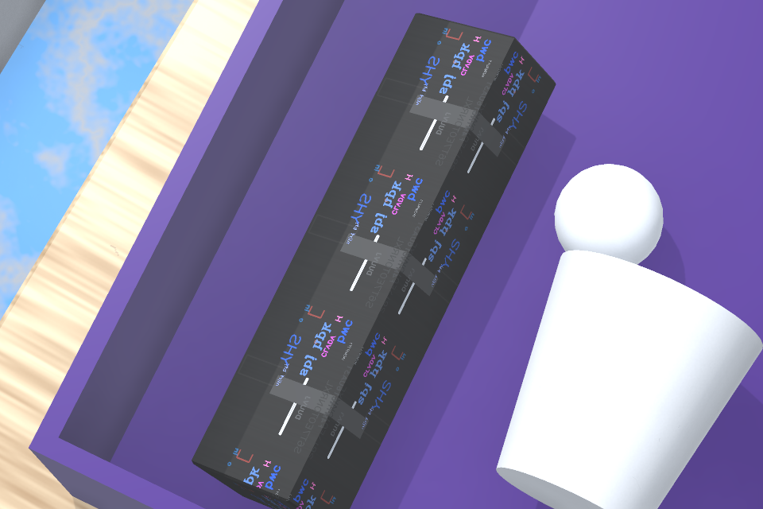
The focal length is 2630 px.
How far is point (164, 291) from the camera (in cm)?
91.5
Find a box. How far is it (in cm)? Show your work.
Location: (377, 268)
Edge pixels: (307, 231), (449, 302)
Size in pixels = √((449 - 307)² + (302 - 231)²) = 159 px
True size ≈ 5.8 cm
Depth = focal length · true size / size in pixels = 2630 · 5.8 / 159 = 95.9 cm
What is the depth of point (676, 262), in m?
0.982
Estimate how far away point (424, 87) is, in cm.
95.5
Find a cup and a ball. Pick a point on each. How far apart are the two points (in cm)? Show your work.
Cup: at (620, 386), depth ≈ 89.8 cm
Ball: at (610, 213), depth ≈ 94.5 cm
Gap across the image ≈ 6.0 cm
Depth gap = 94.5 - 89.8 = 4.7 cm
Total distance = √(gap across the image² + depth gap²) = √(6.0² + 4.7²) = 7.6 cm
